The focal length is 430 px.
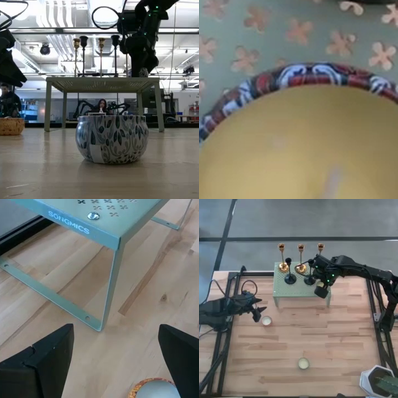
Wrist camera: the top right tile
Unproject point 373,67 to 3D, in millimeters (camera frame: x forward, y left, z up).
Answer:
(111, -19, 8)

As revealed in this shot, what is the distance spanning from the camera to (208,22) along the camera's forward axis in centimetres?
11.0

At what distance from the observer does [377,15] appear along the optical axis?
11.1 cm

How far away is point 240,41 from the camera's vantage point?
0.11 metres

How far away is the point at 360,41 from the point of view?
0.364 feet

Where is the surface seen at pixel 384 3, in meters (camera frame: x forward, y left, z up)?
(0.107, -0.021, 0.024)

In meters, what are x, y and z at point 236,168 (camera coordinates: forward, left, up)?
(0.091, 0.013, -0.015)

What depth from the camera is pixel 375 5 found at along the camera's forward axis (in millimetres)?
110

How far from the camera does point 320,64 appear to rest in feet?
0.28

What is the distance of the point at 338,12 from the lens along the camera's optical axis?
11.0 centimetres

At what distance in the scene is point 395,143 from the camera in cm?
9.1

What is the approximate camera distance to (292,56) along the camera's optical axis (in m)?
0.11
